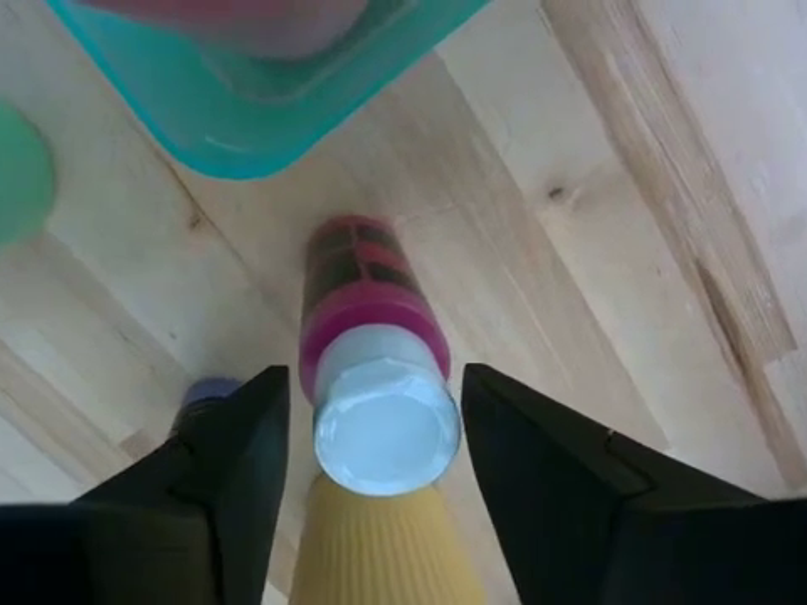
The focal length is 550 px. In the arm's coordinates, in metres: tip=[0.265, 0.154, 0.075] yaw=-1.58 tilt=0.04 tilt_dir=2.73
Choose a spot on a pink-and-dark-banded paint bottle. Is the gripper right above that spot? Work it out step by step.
Pink-and-dark-banded paint bottle: pixel (374, 328)
Going straight down, the gripper lands at: (389, 391)
Gap right in the picture ≈ -0.003 m
Gap up in the picture ≈ 0.010 m
Picture right, in the arm's axes = (cos(yaw), sin(yaw)) = (cos(-1.58), sin(-1.58)) = (-0.009, -1.000)
Picture up, in the arm's axes = (-sin(yaw), cos(yaw)) = (1.000, -0.009)
Move = gap right × picture right + gap up × picture up = -0.003 × (-0.009, -1.000) + 0.010 × (1.000, -0.009) = (0.010, 0.003) m
New position = tip + move = (0.265, 0.154) + (0.010, 0.003) = (0.275, 0.157) m
Distance to move = √(0.010² + 0.003²) = 0.010 m
Lined up (within 0.02 m)? 0.010 < 0.02, so yes
